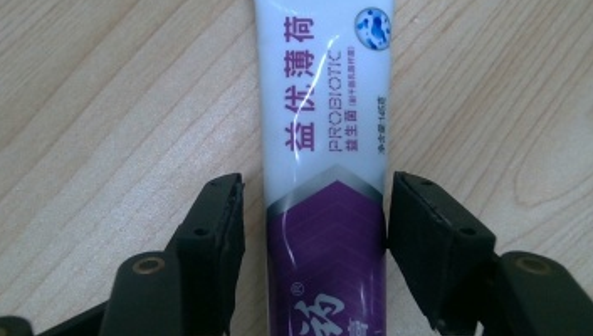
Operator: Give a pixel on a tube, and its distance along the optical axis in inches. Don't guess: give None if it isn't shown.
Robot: [326, 189], 4 in
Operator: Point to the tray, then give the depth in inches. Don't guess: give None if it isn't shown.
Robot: None
